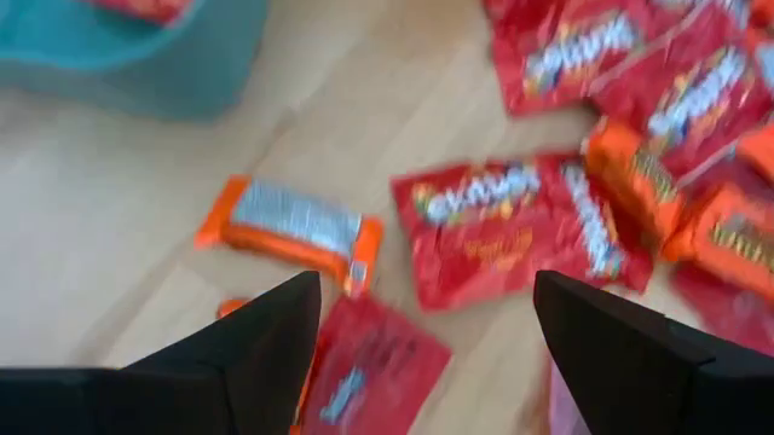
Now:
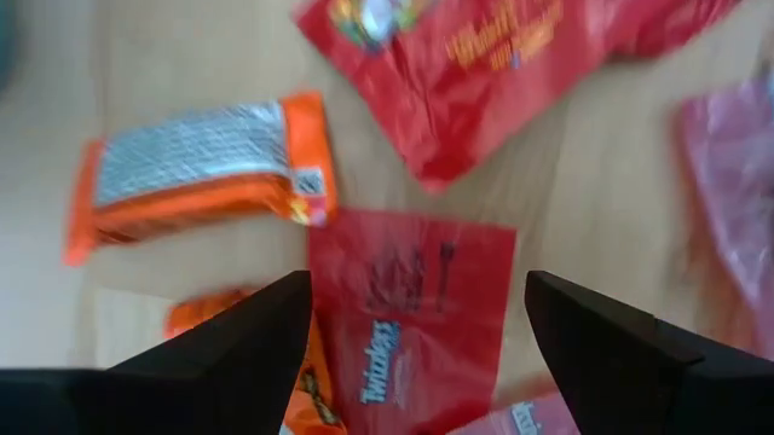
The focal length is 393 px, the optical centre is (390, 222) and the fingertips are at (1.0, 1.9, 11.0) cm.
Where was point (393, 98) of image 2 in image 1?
[426, 252]
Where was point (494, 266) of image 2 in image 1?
[433, 367]
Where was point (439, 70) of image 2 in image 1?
[455, 252]
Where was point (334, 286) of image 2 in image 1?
[341, 333]
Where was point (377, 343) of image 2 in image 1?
[349, 380]
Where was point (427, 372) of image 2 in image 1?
[368, 415]
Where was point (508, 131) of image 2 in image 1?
[474, 298]
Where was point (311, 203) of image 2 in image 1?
[354, 283]
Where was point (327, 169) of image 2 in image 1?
[369, 268]
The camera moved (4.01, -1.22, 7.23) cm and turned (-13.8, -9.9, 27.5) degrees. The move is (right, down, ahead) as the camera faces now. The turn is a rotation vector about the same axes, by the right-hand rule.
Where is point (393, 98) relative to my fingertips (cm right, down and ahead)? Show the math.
Match in image 1: (426, 252)
Lens distortion: small
With the camera's turn undone = (426, 252) rotated by (13.8, 9.9, -27.5) degrees = (482, 122)
Parallax in x = 482 - 393 = 89 px
Pixels from centre = 482 - 390 = 92 px
Depth = (focal length * move right - pixels from centre * move ahead) / parallax = (393 * 4.01 - 92 * 7.23) / 89 = (1575.93 - 665.16) / 89 = 910.77 / 89 = 10.2 cm
Right of the camera = (x - centre x) * depth / focal length = (393 - 390) * 10.2 / 393 = 0.1 cm
Down from the camera = (y - centre y) * depth / focal length = (98 - 222) * 10.2 / 393 = -3.2 cm
Offset = (right, down, depth) - fingertips = (0.1, -3.2, 10.2) - (1.0, 1.9, 11.0) = (-0.9, -5.1, -0.8) cm
Between the fingers? no
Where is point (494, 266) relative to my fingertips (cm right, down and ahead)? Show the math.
Match in image 1: (433, 367)
Lens distortion: small
With the camera's turn undone = (433, 367) rotated by (13.8, 9.9, -27.5) degrees = (538, 222)
Parallax in x = 538 - 494 = 44 px
Pixels from centre = 538 - 390 = 148 px
Depth = (focal length * move right - pixels from centre * move ahead) / parallax = (393 * 4.01 - 148 * 7.23) / 44 = (1575.93 - 1070.04) / 44 = 505.89 / 44 = 11.5 cm
Right of the camera = (x - centre x) * depth / focal length = (494 - 390) * 11.5 / 393 = 3.0 cm
Down from the camera = (y - centre y) * depth / focal length = (266 - 222) * 11.5 / 393 = 1.3 cm
Offset = (right, down, depth) - fingertips = (3.0, 1.3, 11.5) - (1.0, 1.9, 11.0) = (2.0, -0.6, 0.5) cm
Between the fingers? maybe
